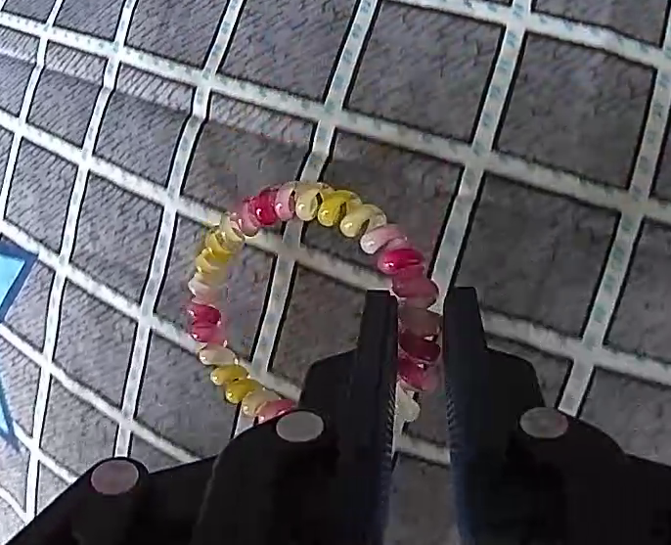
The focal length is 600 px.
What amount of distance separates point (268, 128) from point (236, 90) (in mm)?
16

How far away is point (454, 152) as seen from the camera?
0.491 feet

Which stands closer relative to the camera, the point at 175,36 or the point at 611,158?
the point at 611,158

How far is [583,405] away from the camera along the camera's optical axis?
14.2cm

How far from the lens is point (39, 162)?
205 mm

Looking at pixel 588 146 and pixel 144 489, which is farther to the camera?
pixel 588 146

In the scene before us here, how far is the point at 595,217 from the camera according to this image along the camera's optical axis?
138 mm

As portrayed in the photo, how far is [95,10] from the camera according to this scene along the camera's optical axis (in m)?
0.192

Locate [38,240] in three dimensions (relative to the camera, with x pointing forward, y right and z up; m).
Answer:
(0.208, -0.112, 0.008)

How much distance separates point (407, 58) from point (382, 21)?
1.4 centimetres

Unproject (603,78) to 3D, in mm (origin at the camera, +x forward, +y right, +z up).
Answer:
(135, 67, 47)

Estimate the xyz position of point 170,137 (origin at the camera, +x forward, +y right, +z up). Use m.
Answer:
(0.180, -0.052, 0.040)

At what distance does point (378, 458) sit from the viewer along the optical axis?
0.076m

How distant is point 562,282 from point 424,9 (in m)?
0.082

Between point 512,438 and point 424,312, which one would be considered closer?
point 512,438

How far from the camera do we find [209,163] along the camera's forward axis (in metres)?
0.175

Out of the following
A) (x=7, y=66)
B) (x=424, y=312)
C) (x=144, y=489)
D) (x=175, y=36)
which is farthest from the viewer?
(x=7, y=66)

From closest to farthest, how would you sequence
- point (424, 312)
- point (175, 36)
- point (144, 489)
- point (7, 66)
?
1. point (144, 489)
2. point (424, 312)
3. point (175, 36)
4. point (7, 66)

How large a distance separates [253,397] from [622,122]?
0.117m

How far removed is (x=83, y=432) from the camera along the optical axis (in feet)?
0.665

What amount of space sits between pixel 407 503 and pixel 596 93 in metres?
0.121

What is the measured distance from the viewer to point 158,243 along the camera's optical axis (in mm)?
185

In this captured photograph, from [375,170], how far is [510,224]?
38mm
